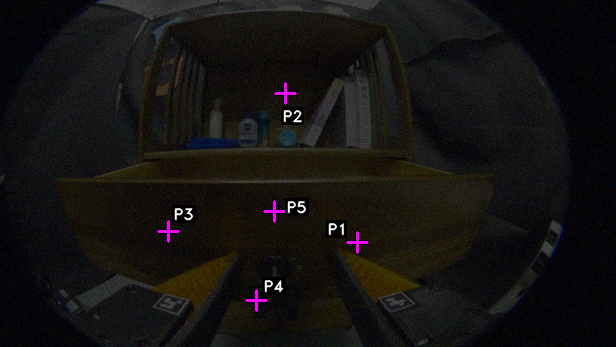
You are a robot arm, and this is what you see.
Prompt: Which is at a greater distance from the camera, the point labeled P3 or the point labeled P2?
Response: The point labeled P2.

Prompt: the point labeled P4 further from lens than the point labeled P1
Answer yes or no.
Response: No.

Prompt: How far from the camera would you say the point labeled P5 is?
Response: Approximately 127 mm.

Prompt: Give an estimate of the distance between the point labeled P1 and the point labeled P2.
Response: Approximately 619 mm.

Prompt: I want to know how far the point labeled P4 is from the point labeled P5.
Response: Approximately 73 mm.

